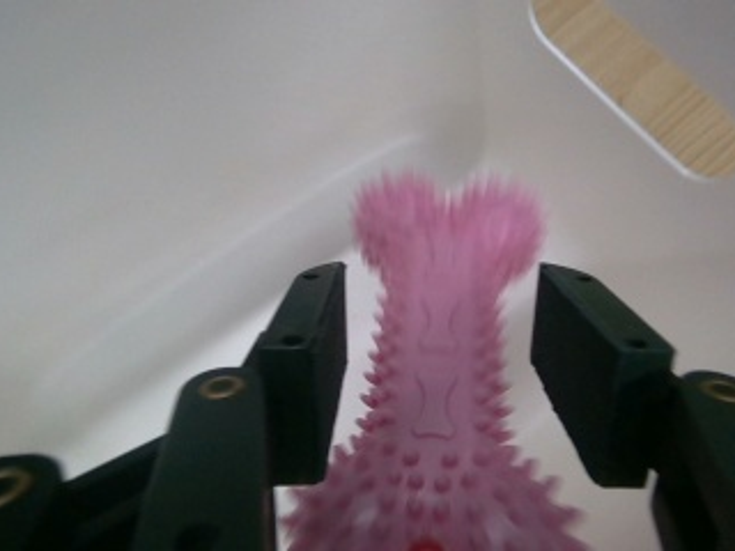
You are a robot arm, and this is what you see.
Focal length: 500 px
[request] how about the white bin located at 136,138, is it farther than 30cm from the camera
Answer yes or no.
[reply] no
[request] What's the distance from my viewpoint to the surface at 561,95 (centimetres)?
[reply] 17.4
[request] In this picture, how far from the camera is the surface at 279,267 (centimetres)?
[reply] 23.3
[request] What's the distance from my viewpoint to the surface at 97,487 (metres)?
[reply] 0.063
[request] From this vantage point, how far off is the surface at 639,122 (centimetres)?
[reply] 15.3
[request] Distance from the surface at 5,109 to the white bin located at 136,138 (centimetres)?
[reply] 3.8
